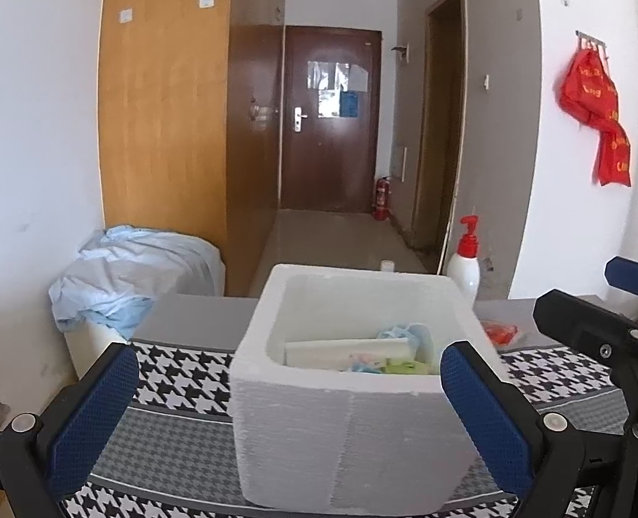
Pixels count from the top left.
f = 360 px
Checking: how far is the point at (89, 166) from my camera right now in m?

1.26

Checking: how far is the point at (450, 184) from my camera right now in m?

2.40

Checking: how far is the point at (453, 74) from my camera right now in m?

2.33

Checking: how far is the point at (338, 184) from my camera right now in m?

3.93

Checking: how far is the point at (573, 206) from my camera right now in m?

1.35

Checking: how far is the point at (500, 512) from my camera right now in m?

0.25

